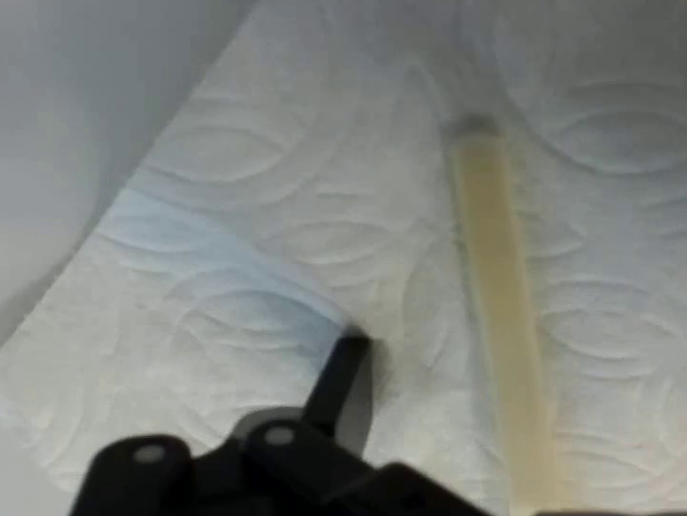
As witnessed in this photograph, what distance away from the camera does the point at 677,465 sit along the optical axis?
15.1 cm

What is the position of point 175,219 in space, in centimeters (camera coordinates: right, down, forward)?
(-3.4, -0.8, 15.0)

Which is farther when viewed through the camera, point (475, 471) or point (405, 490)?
point (475, 471)

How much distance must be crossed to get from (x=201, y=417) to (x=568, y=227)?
10.0 cm

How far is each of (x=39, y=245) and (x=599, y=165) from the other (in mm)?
119

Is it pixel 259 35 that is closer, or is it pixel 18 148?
pixel 259 35

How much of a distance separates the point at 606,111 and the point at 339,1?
0.050 meters

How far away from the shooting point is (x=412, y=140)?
0.131 metres

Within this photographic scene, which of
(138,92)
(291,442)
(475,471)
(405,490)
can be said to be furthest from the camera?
(475,471)

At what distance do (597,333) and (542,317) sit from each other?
12mm

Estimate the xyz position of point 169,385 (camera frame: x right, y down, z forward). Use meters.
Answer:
(-0.041, 0.031, 0.172)

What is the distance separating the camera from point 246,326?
0.159 m

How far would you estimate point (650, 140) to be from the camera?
121 millimetres

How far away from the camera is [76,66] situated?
14.0 centimetres

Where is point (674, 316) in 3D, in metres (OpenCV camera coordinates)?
(0.067, 0.012, 0.135)

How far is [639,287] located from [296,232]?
0.070 meters

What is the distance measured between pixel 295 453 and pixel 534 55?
7.8 cm

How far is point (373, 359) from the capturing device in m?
0.156

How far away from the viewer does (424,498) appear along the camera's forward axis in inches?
3.51

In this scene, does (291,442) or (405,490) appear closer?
(405,490)

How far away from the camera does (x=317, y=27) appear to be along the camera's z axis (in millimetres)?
126

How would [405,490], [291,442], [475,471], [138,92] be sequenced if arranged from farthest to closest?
[475,471] > [138,92] > [291,442] > [405,490]

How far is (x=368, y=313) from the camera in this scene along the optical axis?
15.0cm
